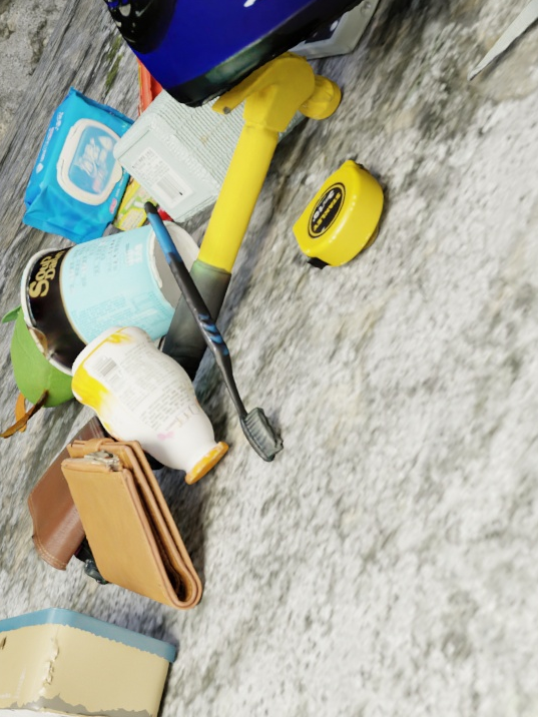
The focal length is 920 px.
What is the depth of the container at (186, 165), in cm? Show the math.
Endpoints: (242, 104), (155, 202)
Real size: about 9.7 cm
Size in pixels = sqrt((242 - 155)^2 + (202 - 104)^2) = 131 px
Distance from the camera = focal length * real size / size in pixels = 920 * 9.7 / 131 = 68.1 cm
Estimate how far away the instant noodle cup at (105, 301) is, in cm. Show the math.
Endpoints: (19, 293), (199, 250)
Real size: about 14.5 cm
Size in pixels = sqrt((199 - 19)^2 + (293 - 250)^2) = 185 px
Distance from the camera = focal length * real size / size in pixels = 920 * 14.5 / 185 = 72.1 cm
